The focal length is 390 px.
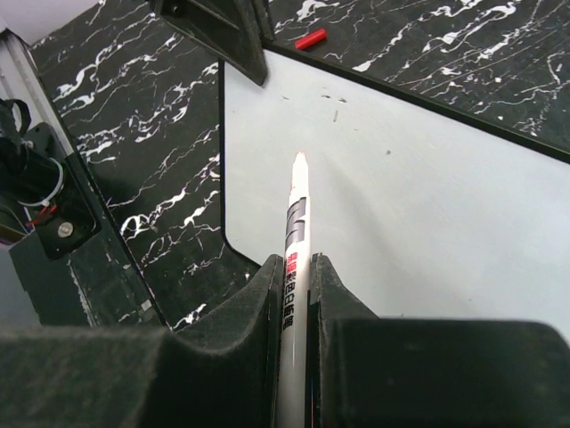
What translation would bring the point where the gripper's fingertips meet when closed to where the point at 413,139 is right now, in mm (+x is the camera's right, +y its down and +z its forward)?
(71, -63, 75)

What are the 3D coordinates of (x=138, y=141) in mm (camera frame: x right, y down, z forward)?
(-184, -92, 504)

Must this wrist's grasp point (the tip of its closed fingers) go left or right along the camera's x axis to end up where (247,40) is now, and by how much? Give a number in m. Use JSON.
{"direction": "left", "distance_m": 0.029}

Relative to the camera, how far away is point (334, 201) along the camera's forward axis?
0.267m

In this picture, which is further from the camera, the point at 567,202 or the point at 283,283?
the point at 567,202

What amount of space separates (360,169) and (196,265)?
0.245m

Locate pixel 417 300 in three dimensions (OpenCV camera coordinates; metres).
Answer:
(0.094, 0.061, 0.266)

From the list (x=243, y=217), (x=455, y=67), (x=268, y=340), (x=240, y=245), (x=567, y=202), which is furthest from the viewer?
(x=455, y=67)

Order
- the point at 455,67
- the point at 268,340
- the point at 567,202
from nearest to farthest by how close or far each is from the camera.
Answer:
the point at 268,340, the point at 567,202, the point at 455,67

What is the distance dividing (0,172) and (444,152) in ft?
1.414

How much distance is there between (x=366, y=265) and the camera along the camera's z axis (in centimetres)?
27.3

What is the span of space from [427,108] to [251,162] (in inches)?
5.51

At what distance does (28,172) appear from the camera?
0.450m

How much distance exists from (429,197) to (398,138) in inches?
1.62

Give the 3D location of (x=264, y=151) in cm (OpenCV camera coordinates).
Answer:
(-1.5, -4.7, 29.1)

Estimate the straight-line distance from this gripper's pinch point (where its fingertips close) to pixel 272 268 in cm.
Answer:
2.6

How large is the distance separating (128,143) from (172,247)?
0.162m

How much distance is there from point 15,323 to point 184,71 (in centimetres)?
36.2

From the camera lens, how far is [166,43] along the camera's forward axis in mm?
552

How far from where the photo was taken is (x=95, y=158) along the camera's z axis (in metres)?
0.513

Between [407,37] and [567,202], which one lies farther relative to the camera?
[407,37]

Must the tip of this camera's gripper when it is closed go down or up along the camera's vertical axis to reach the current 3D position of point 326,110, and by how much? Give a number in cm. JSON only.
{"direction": "up", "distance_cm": 8.5}

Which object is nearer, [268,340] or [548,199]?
[268,340]

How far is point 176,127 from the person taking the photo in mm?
496

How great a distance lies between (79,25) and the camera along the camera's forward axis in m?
0.613

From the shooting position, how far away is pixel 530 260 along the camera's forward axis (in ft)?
0.704

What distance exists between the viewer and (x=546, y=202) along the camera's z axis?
19.6cm
